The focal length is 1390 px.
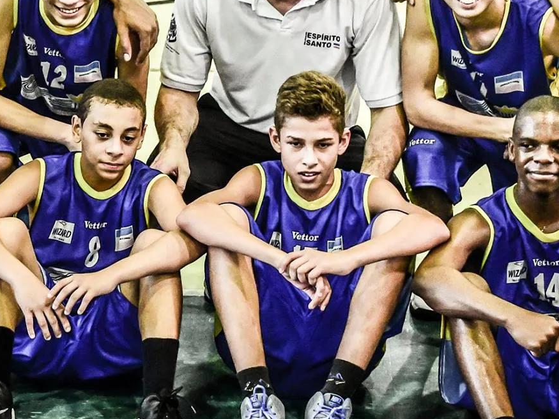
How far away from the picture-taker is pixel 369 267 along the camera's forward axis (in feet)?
13.7

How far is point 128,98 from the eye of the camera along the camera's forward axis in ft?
14.1

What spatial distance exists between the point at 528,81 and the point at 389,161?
0.57 metres

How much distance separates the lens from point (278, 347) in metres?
4.23

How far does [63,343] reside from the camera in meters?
4.25

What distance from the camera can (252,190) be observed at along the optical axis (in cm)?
436

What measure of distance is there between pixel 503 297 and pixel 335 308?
1.67 feet

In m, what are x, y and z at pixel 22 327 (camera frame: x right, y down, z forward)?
(-0.80, 0.37, 4.28)

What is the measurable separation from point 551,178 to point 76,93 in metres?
1.76

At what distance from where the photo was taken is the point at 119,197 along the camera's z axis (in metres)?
4.34

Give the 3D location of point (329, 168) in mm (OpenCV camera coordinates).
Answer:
(152, -126, 4268)

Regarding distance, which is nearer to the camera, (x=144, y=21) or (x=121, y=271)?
(x=121, y=271)

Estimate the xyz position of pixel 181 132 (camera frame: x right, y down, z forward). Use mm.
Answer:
(-349, -274, 4935)

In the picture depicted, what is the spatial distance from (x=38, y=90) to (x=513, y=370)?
1.96m

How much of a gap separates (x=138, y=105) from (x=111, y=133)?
141 mm

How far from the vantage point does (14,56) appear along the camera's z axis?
4.91m

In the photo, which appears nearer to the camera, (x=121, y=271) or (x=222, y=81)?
(x=121, y=271)

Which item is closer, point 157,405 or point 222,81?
point 157,405

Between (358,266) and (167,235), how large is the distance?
0.59 m

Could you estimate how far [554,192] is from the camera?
13.8 ft

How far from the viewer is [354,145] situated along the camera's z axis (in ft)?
16.6
